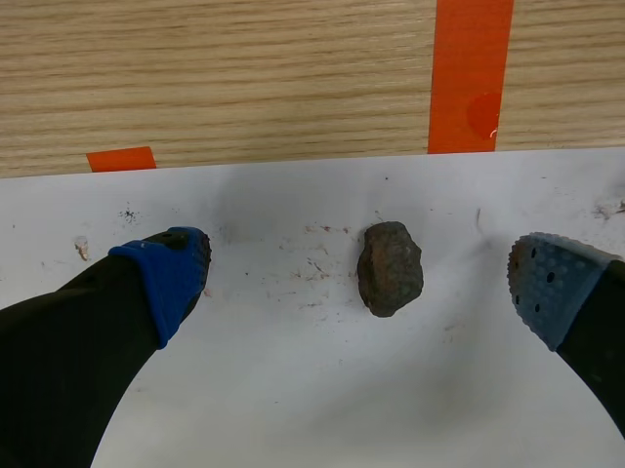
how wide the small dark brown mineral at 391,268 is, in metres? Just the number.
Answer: 0.020
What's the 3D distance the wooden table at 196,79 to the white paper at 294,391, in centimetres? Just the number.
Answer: 12.0
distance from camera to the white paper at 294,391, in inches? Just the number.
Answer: 6.1
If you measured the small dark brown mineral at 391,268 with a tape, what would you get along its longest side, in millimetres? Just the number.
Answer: 30
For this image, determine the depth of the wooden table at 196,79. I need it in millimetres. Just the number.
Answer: 111
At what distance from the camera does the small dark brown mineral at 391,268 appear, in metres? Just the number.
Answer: 0.116
